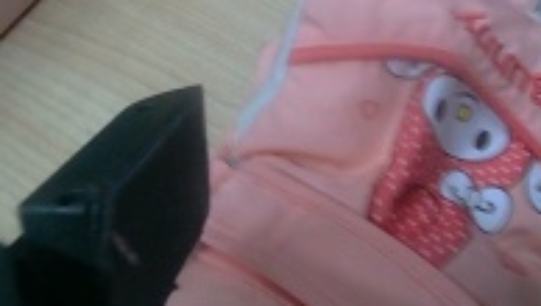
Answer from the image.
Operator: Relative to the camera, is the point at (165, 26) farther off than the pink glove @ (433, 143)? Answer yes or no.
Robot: yes
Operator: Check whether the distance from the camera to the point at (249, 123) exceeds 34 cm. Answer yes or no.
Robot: no
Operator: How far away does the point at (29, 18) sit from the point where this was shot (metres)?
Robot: Looks like 0.309 m.
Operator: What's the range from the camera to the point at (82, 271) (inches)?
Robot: Around 2.8 in.
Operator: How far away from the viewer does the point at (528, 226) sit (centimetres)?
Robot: About 12.6 cm from the camera.
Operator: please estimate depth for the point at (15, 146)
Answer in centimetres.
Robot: Estimated at 27.3 cm.
